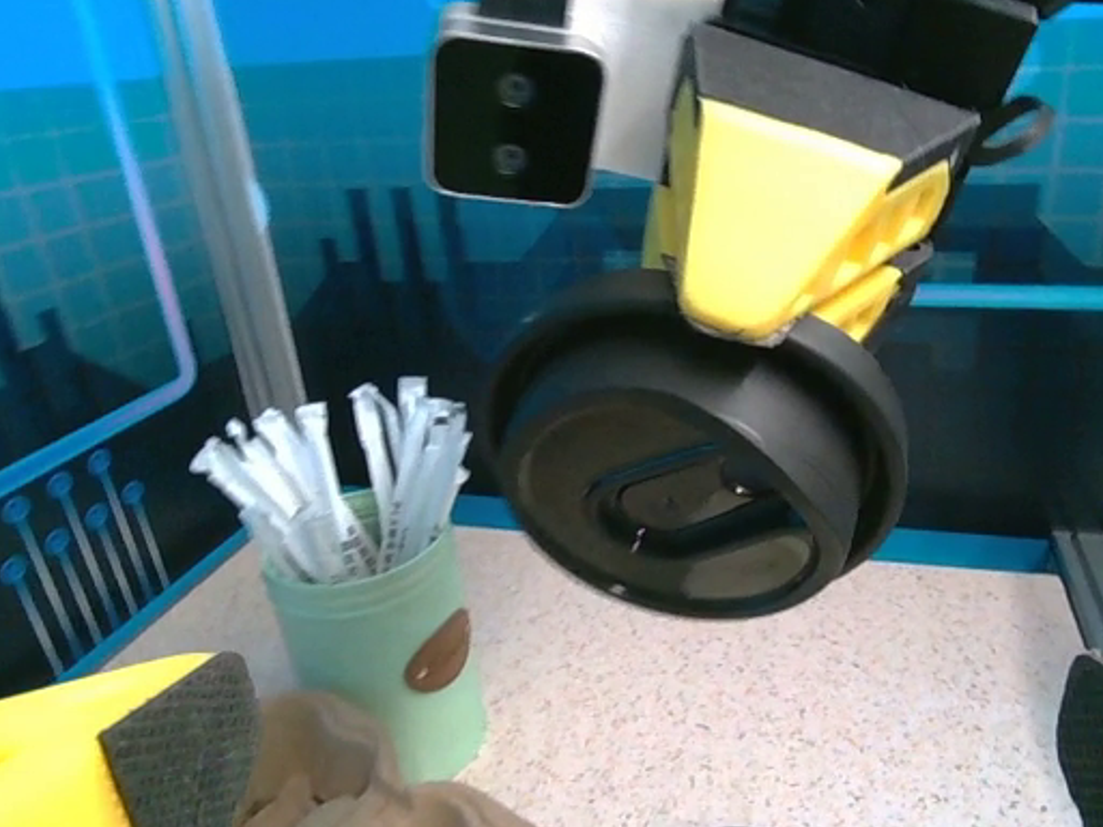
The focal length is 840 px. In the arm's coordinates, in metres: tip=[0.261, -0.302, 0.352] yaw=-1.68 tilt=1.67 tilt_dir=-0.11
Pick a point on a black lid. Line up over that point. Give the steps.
Black lid: pixel (699, 454)
Going straight down, the gripper lands: below the picture
Gap right in the picture ≈ 0.007 m
Gap up in the picture ≈ 0.063 m
Picture right, in the arm's axes = (cos(yaw), sin(yaw)) = (cos(-1.68), sin(-1.68)) = (-0.109, -0.994)
Picture up, in the arm's axes = (-sin(yaw), cos(yaw)) = (0.994, -0.109)
Move = gap right × picture right + gap up × picture up = 0.007 × (-0.109, -0.994) + 0.063 × (0.994, -0.109) = (0.062, -0.014) m
Goal = tip + move = (0.261, -0.302) + (0.062, -0.014) = (0.323, -0.316) m
Distance to move = √(0.062² + (-0.014)²) = 0.064 m
Lined up to begin with (within 0.02 m)? 0.064 ≥ 0.02, so no
